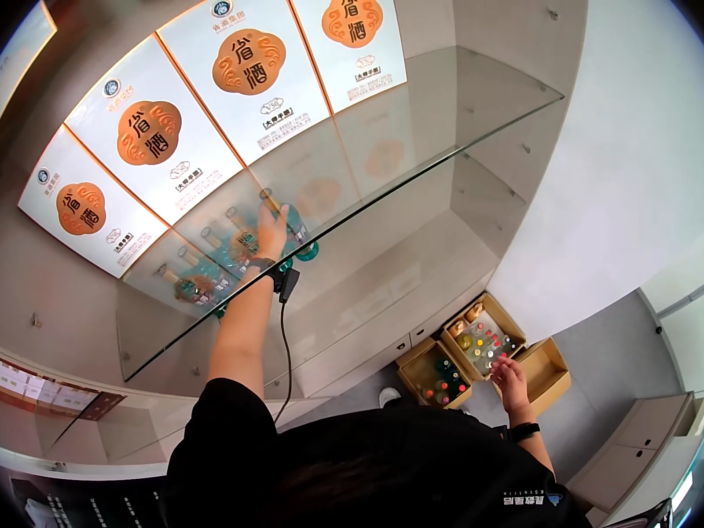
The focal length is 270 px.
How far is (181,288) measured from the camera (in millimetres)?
583

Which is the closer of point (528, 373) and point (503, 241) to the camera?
point (503, 241)

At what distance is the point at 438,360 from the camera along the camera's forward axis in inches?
54.07

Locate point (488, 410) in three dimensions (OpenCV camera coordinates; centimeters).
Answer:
(79.7, 85.2, 127.0)

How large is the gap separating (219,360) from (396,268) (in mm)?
917

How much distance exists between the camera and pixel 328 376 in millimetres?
1033

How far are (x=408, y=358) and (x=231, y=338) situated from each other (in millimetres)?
1193

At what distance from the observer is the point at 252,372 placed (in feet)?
1.146

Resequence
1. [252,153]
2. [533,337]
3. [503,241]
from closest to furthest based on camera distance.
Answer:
[252,153], [503,241], [533,337]

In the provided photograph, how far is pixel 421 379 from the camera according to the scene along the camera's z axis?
144.5cm

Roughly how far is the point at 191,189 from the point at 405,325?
0.908 m

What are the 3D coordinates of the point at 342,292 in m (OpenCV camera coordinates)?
(-0.034, 0.108, 1.020)

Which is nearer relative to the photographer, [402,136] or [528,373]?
[402,136]

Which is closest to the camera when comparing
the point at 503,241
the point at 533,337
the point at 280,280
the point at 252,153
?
the point at 252,153

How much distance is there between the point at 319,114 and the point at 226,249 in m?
0.381

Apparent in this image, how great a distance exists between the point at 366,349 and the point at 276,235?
661mm

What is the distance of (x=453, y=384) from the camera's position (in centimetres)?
123.2

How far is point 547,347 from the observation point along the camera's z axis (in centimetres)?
126.6

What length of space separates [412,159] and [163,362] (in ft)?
2.392

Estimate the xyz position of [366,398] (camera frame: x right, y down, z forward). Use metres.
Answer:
(0.083, 0.801, 1.468)

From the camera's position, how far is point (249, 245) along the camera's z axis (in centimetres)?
54.4

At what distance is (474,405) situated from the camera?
1280mm
